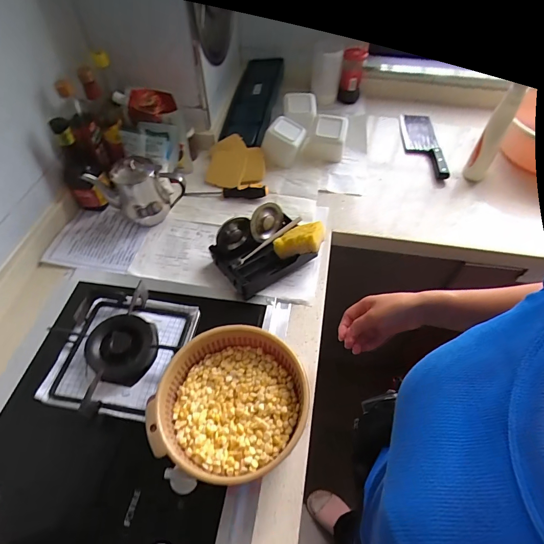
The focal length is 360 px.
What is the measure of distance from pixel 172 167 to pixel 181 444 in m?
0.619

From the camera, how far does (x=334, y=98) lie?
1.115 metres

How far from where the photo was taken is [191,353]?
1.796 ft

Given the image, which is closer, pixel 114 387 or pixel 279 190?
pixel 114 387

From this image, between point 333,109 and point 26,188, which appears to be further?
point 333,109

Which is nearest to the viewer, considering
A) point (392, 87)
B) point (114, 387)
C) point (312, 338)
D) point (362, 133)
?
point (114, 387)

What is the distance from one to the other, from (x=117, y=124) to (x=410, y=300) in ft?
2.404

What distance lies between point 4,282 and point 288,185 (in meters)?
0.621

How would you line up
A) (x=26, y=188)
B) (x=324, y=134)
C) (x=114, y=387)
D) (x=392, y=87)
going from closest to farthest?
1. (x=114, y=387)
2. (x=26, y=188)
3. (x=324, y=134)
4. (x=392, y=87)

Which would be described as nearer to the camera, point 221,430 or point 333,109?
point 221,430

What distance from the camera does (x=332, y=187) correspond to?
890 millimetres

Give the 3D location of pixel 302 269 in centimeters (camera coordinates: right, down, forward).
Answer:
(6.2, -0.6, 74.1)

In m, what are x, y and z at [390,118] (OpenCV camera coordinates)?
(0.361, -0.467, 1.103)

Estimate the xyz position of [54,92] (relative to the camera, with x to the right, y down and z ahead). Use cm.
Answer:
(-39.9, -32.9, 66.5)

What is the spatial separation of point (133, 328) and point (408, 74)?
1.108 metres

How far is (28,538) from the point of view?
58.9 centimetres

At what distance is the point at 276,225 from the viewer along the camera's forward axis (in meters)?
0.763

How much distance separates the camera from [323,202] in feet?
2.820

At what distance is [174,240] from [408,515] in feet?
2.148

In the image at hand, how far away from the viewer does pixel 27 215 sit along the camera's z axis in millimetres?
745

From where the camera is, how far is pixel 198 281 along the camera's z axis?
0.708 metres

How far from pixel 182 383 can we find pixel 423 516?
401 mm

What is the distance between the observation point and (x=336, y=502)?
1.138 m
